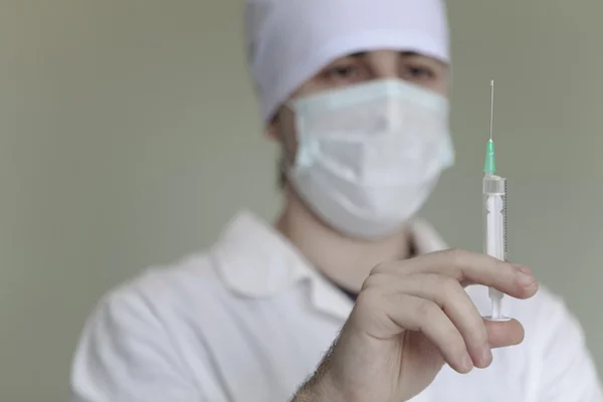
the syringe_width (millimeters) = 13
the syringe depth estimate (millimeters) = 637
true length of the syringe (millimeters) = 138
